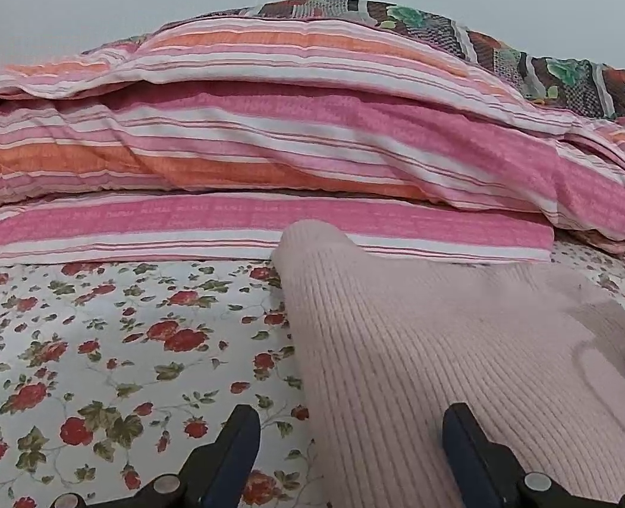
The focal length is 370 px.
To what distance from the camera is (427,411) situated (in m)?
0.115

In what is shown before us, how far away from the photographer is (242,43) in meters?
0.330

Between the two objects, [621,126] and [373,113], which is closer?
[373,113]

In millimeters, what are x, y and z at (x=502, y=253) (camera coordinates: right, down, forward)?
(193, -6, 339)

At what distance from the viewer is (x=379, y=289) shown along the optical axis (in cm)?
18.6

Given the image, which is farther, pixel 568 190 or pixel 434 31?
pixel 434 31

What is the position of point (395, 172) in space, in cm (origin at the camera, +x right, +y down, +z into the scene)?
(8.3, -8.5, 36.5)

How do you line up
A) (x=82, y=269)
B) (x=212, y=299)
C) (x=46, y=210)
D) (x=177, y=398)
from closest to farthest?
1. (x=177, y=398)
2. (x=212, y=299)
3. (x=82, y=269)
4. (x=46, y=210)

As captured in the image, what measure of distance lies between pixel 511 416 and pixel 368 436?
5.4cm

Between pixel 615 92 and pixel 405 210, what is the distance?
1.553ft

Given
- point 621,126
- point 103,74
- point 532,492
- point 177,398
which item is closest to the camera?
point 532,492

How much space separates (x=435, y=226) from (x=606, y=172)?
0.902 ft

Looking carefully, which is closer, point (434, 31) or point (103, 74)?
point (103, 74)

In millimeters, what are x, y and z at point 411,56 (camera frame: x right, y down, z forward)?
(102, -227, 357)

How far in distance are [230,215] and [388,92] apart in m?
0.193

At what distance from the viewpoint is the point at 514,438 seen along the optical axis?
99 mm

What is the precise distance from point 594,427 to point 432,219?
11.51 inches

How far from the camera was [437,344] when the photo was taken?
14.6 centimetres

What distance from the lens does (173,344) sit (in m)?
0.201

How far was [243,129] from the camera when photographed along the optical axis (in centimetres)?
33.3

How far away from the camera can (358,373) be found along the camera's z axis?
13.6cm

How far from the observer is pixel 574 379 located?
12.3 cm

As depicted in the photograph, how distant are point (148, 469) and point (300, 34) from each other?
1.329 ft
